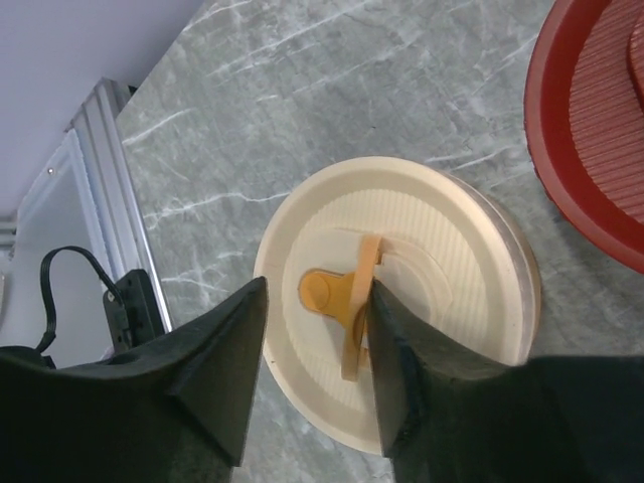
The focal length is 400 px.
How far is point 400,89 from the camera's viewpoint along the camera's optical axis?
216 mm

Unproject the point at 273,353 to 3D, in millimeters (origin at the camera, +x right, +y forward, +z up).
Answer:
(-25, 179, -52)

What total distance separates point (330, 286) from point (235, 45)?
0.715ft

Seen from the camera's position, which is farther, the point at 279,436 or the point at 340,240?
the point at 279,436

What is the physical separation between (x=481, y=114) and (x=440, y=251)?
3.47 inches

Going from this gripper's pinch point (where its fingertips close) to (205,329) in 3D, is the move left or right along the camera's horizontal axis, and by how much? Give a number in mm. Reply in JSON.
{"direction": "left", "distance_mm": 24}

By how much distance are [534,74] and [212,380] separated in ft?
0.413

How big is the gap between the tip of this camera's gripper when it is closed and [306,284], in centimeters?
2.0

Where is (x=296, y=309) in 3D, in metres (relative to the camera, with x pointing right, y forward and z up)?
(-0.015, 0.175, -0.031)

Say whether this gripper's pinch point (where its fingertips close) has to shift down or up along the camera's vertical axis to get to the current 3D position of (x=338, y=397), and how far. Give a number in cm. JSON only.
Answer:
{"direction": "down", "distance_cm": 4.8}

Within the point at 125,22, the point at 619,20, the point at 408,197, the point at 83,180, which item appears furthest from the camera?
the point at 83,180

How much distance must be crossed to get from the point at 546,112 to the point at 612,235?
42 mm

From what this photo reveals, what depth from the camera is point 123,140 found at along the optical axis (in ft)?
1.252

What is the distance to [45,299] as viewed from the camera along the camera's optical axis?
1.006 feet

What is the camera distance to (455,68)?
0.199m

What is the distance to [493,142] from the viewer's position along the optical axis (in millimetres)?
189

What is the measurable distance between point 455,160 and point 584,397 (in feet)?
0.596

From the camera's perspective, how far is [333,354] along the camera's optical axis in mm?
164

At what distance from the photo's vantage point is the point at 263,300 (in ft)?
0.469

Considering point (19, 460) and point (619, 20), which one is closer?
point (19, 460)

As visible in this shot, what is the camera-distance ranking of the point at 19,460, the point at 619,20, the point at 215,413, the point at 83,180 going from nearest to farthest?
the point at 19,460
the point at 215,413
the point at 619,20
the point at 83,180

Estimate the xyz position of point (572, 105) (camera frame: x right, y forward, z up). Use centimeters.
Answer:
(7.5, 12.1, 4.2)

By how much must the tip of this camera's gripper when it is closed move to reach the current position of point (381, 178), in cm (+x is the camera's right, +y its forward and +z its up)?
(2.6, 0.5, 4.2)

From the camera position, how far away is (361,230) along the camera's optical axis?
16.1 centimetres

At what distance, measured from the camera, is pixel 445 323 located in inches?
5.58

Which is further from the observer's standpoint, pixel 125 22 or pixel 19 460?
pixel 125 22

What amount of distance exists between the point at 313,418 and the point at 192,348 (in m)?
0.101
